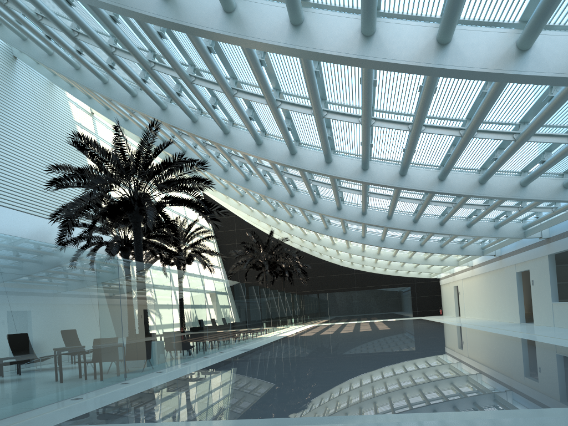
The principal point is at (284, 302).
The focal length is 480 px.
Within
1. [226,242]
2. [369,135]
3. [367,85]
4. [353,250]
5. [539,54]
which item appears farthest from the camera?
[226,242]

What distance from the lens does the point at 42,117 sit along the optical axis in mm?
21535

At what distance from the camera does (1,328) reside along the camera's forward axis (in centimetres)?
687

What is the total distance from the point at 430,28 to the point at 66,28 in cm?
791

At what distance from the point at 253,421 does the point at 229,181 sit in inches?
590

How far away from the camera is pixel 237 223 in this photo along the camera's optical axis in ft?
147

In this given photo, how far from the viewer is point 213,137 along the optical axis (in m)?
13.0

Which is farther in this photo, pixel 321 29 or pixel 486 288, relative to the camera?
pixel 486 288

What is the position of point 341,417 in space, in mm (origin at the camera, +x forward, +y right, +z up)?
(5531, 657, -1315)

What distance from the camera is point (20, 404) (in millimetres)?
7123

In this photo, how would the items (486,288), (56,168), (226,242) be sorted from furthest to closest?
1. (226,242)
2. (486,288)
3. (56,168)

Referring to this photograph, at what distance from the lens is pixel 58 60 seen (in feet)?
45.0

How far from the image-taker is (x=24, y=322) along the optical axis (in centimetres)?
735

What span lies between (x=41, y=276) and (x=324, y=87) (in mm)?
6005

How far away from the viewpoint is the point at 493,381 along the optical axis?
7279 mm

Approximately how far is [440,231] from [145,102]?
10990mm

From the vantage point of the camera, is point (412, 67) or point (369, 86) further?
point (369, 86)

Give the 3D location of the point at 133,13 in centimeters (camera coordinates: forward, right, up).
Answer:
(683, -213, 409)

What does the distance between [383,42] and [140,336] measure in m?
7.88

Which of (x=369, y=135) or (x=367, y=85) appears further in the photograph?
(x=369, y=135)

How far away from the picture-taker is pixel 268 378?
940 centimetres

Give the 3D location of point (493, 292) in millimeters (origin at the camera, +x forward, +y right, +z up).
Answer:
(25235, 10956, 543)

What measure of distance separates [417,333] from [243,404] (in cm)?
1452
